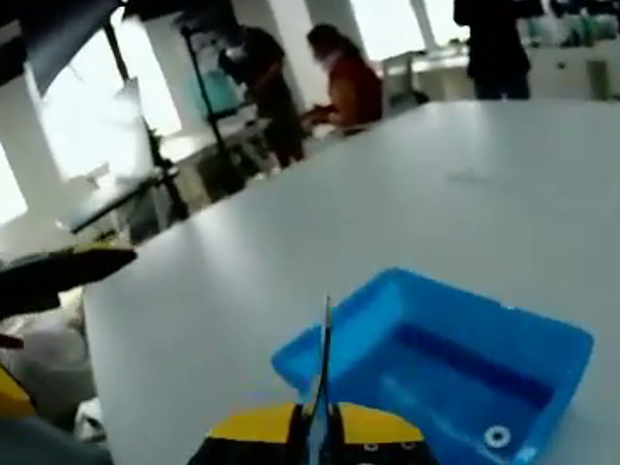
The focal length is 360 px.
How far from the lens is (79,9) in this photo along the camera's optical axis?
61.6 cm

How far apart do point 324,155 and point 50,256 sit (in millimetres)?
759

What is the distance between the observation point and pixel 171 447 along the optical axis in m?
0.236

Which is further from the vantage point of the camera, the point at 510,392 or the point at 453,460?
the point at 510,392

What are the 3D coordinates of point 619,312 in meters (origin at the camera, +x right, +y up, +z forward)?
(0.245, -0.065, 0.204)

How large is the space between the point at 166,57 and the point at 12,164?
7.057ft

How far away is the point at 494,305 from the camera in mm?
208

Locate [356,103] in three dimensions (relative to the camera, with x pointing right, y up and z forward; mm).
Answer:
(237, 658, 1747)

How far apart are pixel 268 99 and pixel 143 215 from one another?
3.768ft

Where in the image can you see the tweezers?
(324,358)

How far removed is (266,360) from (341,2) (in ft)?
13.436

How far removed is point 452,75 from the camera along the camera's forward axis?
287.3cm

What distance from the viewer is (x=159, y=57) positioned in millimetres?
3561

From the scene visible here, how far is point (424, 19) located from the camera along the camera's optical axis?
186.69 inches

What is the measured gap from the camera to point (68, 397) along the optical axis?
0.631m

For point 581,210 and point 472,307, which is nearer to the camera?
point 472,307

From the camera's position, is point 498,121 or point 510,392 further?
point 498,121

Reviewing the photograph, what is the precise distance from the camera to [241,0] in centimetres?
379.6
